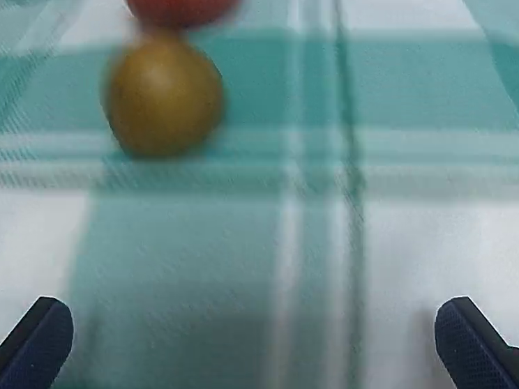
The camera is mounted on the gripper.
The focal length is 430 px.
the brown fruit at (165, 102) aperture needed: 45 millimetres.
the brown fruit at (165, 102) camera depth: 146 millimetres.
